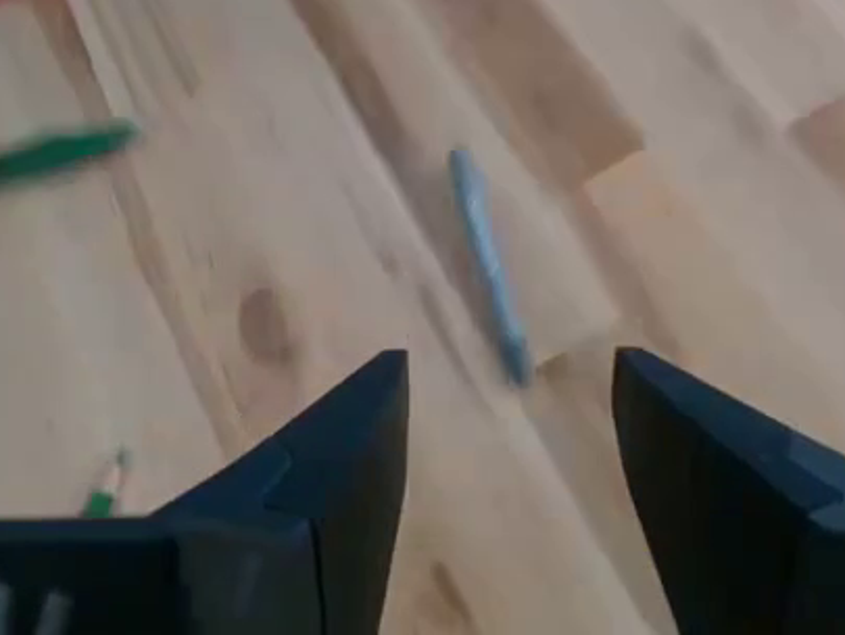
- Along the approach vector, what's the offset from the TCP to the green pencil @ (105, 491) (centimeters)?
- 8.4 cm
- Is the green pencil @ (105, 491) left or right of the gripper, and by how much (centimeters)?
- Left by 12.6 cm
